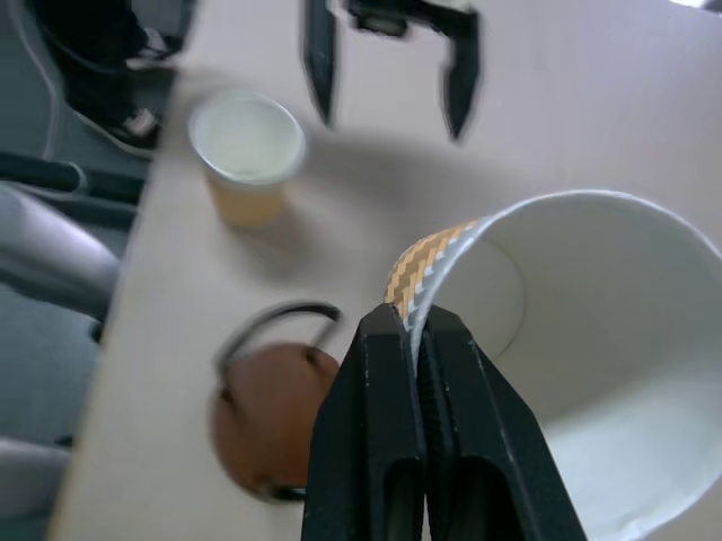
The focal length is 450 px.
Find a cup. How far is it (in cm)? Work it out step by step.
Location: (249, 141)
Opposite edges: (229, 90), (276, 216)
Span in pixels = √((276 - 229)² + (216 - 90)²) = 134 px
Real span ≈ 10.2 cm
Depth = focal length × real span / span in pixels = 450 × 10.2 / 134 = 34.3 cm
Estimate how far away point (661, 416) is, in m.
0.10
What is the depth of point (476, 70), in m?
0.25
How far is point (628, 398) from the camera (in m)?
0.11
